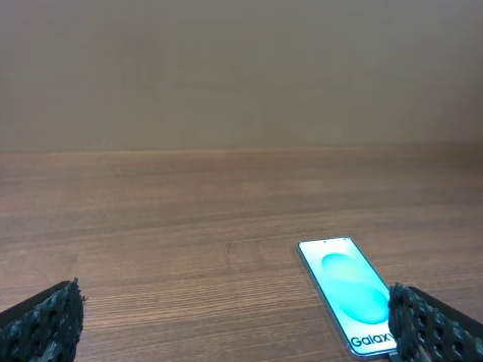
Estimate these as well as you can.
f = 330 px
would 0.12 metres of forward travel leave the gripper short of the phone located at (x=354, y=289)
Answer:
yes
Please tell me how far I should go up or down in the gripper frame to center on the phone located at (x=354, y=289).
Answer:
down: 0.166 metres
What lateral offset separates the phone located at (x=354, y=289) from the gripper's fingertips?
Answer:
right: 0.112 metres
